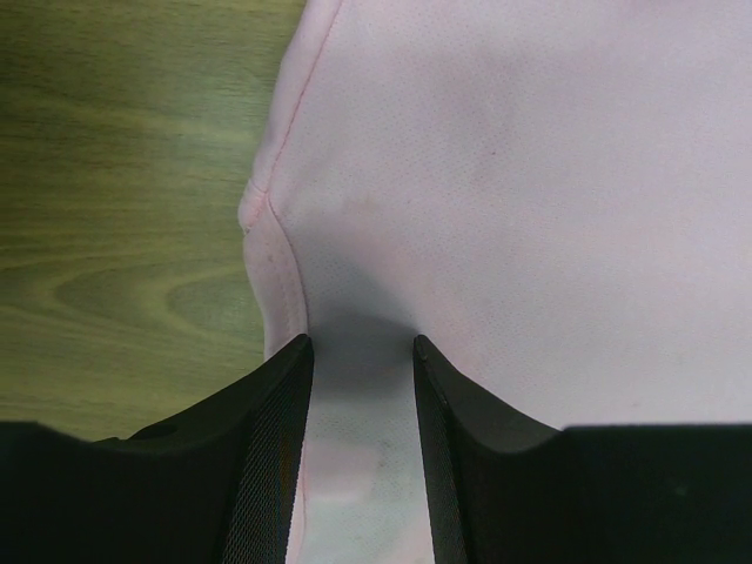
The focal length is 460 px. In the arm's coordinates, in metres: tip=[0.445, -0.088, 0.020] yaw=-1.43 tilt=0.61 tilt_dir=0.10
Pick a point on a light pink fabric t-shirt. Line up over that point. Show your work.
Light pink fabric t-shirt: at (510, 181)
Where the gripper would land: (359, 343)
Error right in the picture ~ 0.046 m
Error up in the picture ~ 0.052 m
Picture right, in the arm's axes = (cos(yaw), sin(yaw)) = (cos(-1.43), sin(-1.43)) = (0.140, -0.990)
Picture up, in the arm's axes = (-sin(yaw), cos(yaw)) = (0.990, 0.140)
Move = error right * picture right + error up * picture up = 0.046 * (0.140, -0.990) + 0.052 * (0.990, 0.140) = (0.058, -0.038) m
New position = tip + move = (0.445, -0.088) + (0.058, -0.038) = (0.503, -0.126) m
Length of the move = sqrt(0.058**2 + (-0.038)**2) = 0.069 m
Lined up to begin with (within 0.02 m)? 0.069 >= 0.02, so no
